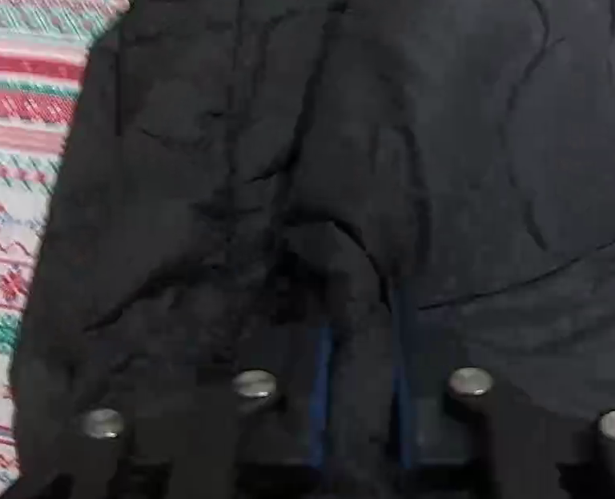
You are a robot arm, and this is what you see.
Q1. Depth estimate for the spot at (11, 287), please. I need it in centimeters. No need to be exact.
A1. 18 cm.

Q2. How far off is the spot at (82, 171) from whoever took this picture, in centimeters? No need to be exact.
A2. Roughly 19 cm from the viewpoint.

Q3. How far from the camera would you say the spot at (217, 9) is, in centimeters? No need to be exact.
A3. 23 cm, roughly.

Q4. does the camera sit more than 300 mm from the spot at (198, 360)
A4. no

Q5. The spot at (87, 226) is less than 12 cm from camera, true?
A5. no

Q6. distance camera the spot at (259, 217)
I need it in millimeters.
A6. Close to 186 mm.

